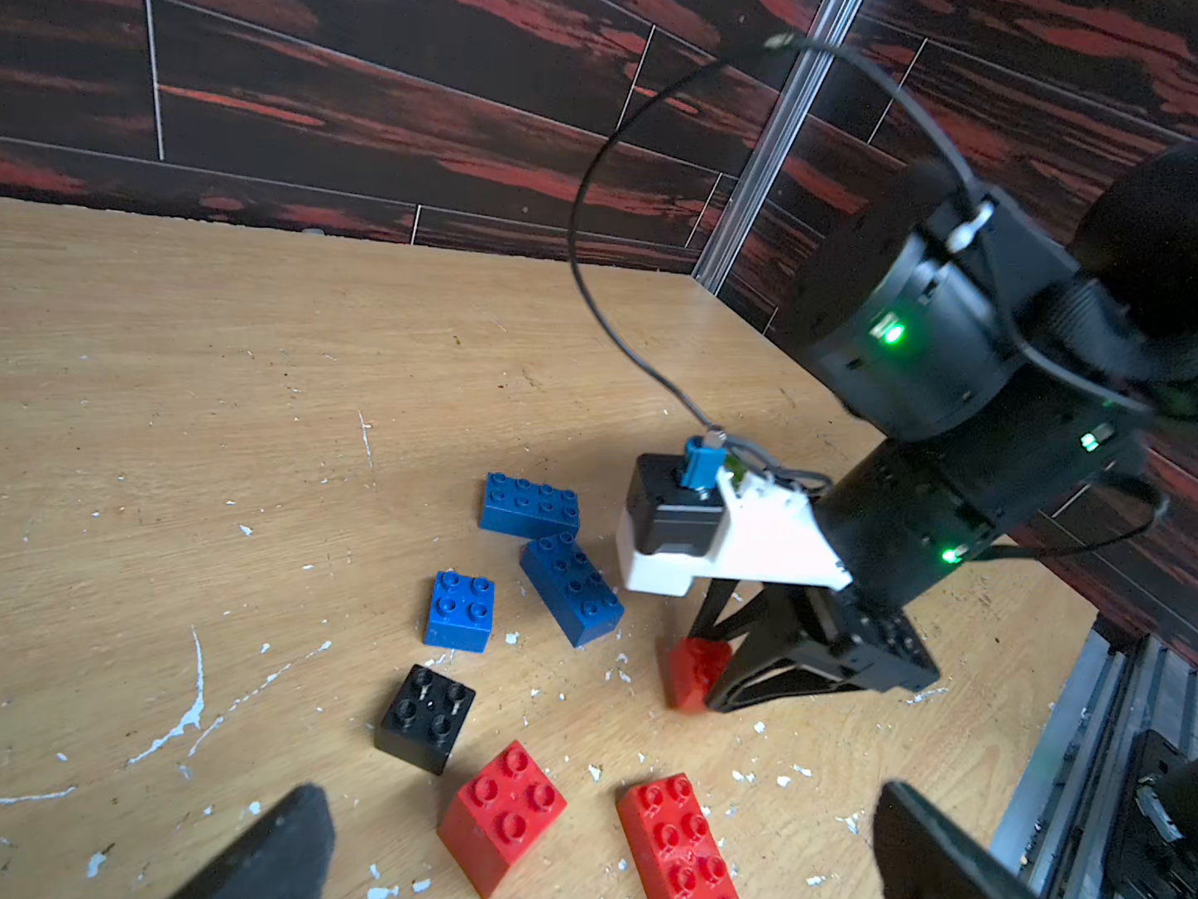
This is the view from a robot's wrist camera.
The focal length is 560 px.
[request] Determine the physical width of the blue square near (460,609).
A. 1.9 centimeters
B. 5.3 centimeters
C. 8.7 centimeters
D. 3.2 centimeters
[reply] D
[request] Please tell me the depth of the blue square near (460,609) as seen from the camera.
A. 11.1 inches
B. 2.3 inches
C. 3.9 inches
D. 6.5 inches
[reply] A
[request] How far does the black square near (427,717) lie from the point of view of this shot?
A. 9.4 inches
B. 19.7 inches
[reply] A
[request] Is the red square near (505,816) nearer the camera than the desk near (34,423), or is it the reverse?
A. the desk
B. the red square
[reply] B
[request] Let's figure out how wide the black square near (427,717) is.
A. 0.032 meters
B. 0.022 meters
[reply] A
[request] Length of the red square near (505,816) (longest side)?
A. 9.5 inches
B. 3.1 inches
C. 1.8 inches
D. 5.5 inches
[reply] C
